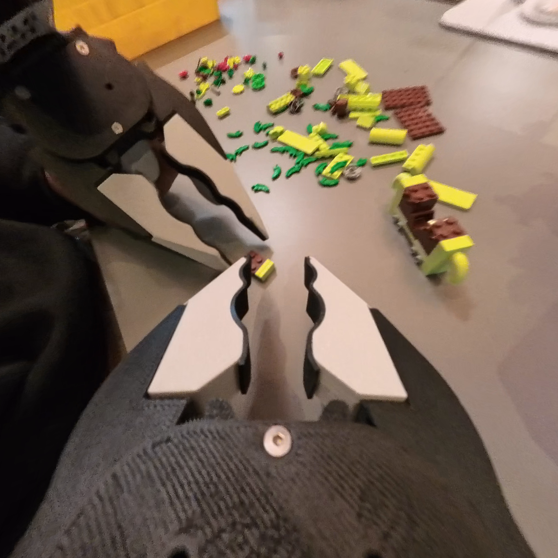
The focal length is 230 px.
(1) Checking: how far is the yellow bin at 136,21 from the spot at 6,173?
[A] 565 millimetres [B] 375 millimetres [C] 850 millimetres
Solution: B
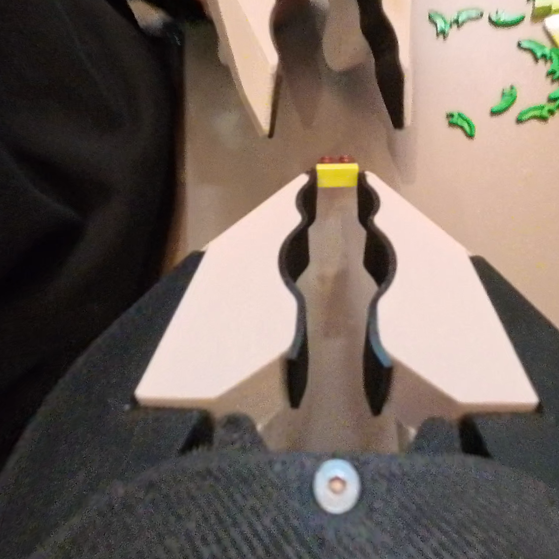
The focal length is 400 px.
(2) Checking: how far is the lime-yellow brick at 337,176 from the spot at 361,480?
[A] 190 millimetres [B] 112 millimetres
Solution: B
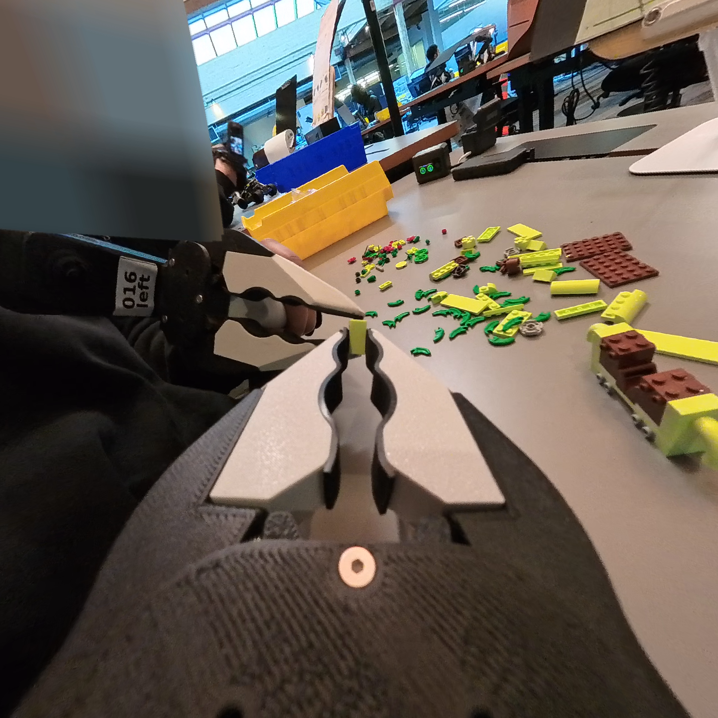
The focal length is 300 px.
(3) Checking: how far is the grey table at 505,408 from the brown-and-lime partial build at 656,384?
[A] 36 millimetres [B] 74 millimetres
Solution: B
